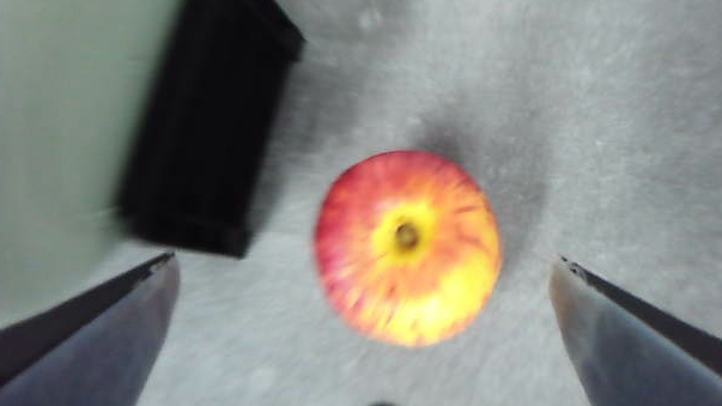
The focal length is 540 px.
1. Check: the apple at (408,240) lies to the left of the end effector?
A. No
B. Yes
A
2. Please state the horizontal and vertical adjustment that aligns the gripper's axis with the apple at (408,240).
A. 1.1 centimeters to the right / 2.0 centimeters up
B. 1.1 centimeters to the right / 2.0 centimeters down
B
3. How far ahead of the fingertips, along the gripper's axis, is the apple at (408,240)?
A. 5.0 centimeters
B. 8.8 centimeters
A
